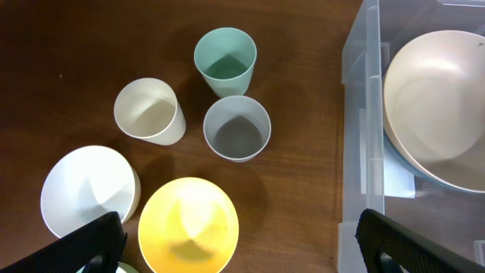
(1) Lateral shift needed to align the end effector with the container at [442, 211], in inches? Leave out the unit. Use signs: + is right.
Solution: 10.5
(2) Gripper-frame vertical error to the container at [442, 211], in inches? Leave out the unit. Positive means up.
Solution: -6.3
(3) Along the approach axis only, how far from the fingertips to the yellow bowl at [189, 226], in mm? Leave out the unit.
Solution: 175
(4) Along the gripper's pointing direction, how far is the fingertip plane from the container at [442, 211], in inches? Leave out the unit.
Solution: 7.0
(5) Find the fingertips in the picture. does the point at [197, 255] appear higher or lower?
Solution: Lower
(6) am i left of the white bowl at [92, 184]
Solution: No
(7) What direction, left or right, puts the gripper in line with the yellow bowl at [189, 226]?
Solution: left
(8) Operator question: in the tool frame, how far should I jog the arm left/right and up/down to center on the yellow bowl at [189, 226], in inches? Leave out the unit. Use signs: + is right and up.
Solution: [-2.8, -7.2]
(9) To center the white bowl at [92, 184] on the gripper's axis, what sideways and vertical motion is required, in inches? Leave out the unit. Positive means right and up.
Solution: [-8.6, -5.7]
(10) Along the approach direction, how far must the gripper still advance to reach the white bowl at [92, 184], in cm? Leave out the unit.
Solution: 21.6
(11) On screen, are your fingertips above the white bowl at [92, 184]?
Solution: No
